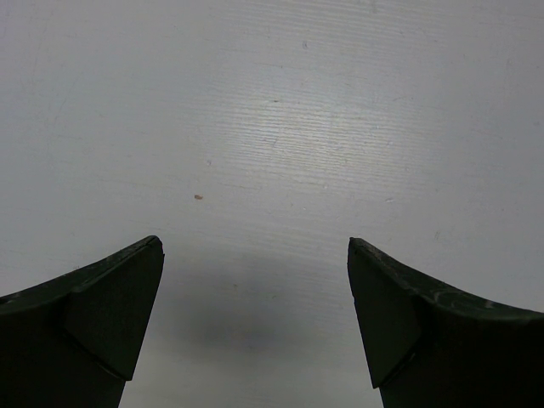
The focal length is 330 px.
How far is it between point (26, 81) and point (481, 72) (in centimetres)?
38.0

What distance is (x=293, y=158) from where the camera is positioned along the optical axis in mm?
276

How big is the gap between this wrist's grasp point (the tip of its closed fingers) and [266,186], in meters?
0.132

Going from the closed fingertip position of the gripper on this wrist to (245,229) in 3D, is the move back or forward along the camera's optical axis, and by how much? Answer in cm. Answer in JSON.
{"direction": "forward", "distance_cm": 12.9}

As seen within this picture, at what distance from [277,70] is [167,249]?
0.175 m

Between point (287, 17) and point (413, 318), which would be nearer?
point (413, 318)

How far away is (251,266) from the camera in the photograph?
0.915 feet

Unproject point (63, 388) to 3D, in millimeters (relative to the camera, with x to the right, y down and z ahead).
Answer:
(-49, 44, 80)

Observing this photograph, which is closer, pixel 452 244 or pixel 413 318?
pixel 413 318

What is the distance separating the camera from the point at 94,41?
0.277 metres

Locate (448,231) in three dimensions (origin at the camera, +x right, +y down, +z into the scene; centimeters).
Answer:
(15.1, 2.0, 27.4)

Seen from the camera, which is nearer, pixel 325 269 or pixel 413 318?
pixel 413 318

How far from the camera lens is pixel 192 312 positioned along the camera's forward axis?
281 millimetres

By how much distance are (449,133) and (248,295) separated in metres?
0.213

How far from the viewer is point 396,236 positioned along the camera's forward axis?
10.84 inches

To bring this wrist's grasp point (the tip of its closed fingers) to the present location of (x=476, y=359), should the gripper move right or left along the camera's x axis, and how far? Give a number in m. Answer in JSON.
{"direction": "right", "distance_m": 0.043}

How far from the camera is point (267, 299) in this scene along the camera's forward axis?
27.9 centimetres

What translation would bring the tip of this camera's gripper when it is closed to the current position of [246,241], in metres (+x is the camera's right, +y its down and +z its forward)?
(-0.011, 0.012, 0.129)

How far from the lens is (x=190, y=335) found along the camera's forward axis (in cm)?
28.2

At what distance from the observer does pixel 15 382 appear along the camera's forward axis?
6.7cm

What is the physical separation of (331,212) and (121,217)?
0.175 metres

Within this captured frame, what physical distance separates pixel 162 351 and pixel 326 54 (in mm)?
284

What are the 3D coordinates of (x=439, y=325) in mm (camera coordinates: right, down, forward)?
(37, 25, 69)

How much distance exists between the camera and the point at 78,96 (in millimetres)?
279

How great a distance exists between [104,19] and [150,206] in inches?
6.35
